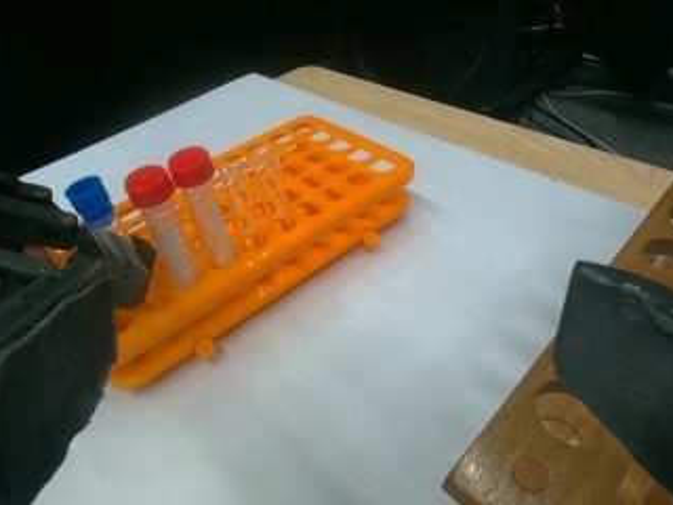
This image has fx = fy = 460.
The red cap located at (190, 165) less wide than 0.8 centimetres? No.
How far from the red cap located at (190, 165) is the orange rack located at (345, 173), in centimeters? 13.7 centimetres.
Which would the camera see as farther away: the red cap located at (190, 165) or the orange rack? The orange rack.
